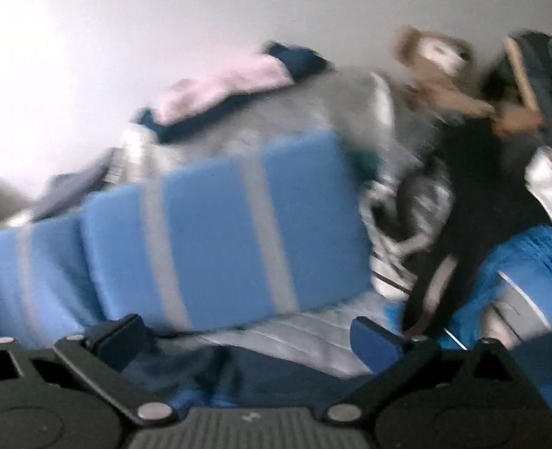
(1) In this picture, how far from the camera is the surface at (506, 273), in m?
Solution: 0.400 metres.
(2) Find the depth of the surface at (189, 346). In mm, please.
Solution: 597 millimetres.
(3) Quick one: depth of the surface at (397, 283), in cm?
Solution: 56.2 centimetres.
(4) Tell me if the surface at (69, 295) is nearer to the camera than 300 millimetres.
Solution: No.
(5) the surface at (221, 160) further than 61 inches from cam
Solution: No.
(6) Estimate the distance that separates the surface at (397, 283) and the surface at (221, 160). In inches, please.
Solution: 16.1 inches.
